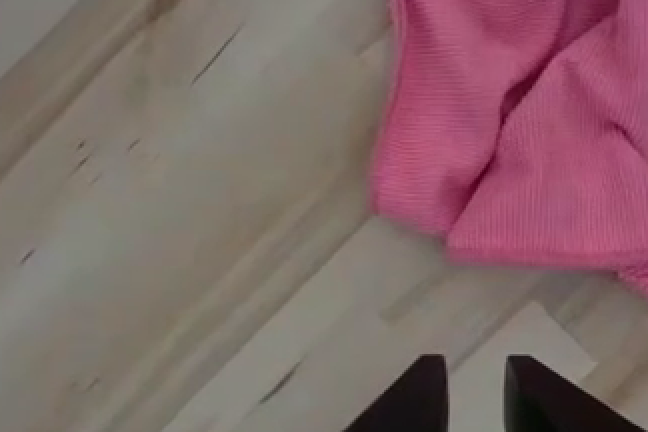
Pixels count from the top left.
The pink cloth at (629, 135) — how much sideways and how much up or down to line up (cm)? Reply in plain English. It needs 6.7 centimeters to the right and 2.4 centimeters up.
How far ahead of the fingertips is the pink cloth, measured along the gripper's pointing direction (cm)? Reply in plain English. Estimated 15.0 centimeters.
